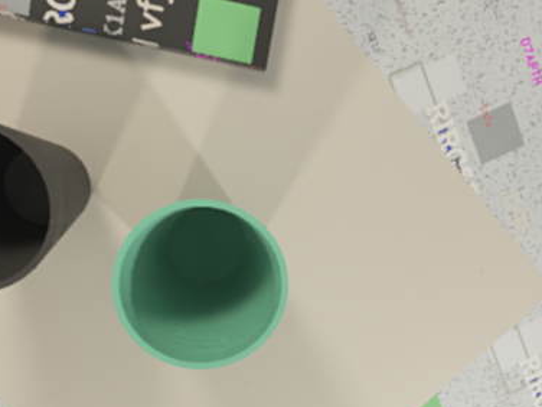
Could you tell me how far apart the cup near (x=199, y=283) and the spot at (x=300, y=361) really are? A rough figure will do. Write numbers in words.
Nine centimetres
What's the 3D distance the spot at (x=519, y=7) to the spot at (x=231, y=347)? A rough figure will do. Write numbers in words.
Twenty-seven centimetres
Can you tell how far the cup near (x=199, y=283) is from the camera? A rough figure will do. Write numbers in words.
Thirty-six centimetres
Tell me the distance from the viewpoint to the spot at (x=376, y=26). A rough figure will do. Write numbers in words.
Thirty-six centimetres
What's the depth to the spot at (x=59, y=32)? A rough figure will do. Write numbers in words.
Thirty-five centimetres
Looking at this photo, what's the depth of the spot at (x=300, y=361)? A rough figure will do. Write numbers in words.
Thirty-eight centimetres
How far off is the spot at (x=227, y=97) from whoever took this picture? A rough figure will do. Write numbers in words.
Thirty-six centimetres
